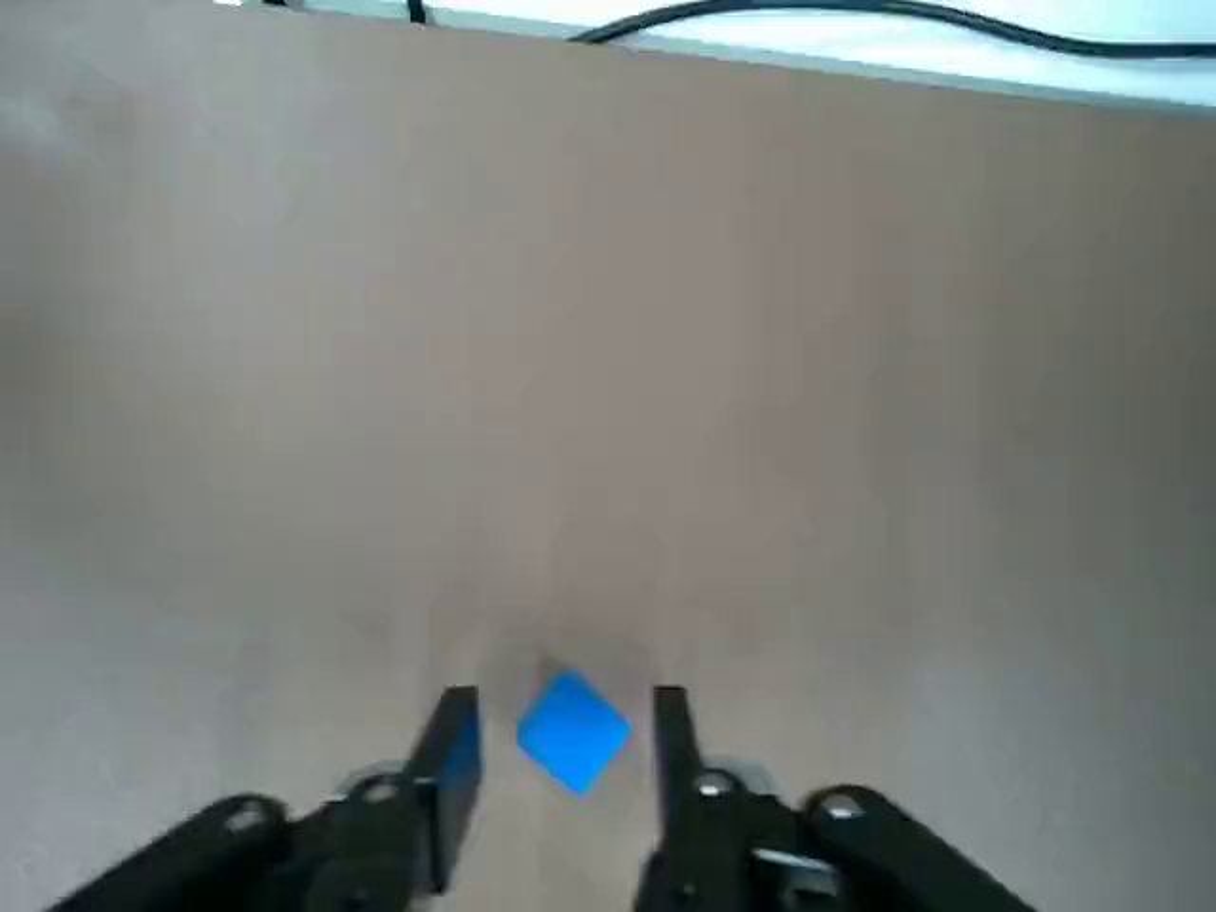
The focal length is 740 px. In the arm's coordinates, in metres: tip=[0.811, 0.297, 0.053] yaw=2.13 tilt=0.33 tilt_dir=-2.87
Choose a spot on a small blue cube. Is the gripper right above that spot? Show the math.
Small blue cube: at (572, 730)
Going straight down, the gripper lands at: (565, 696)
Error right in the picture ≈ 0.002 m
Error up in the picture ≈ -0.008 m
Picture right, in the arm's axes = (cos(yaw), sin(yaw)) = (cos(2.13), sin(2.13)) = (-0.531, 0.848)
Picture up, in the arm's axes = (-sin(yaw), cos(yaw)) = (-0.848, -0.531)
Move = error right × picture right + error up × picture up = 0.002 × (-0.531, 0.848) + (-0.008) × (-0.848, -0.531) = (0.006, 0.006) m
New position = tip + move = (0.811, 0.297) + (0.006, 0.006) = (0.817, 0.303) m
Distance to move = √(0.006² + 0.006²) = 0.008 m
Lined up (within 0.02 m)? 0.008 < 0.02, so yes
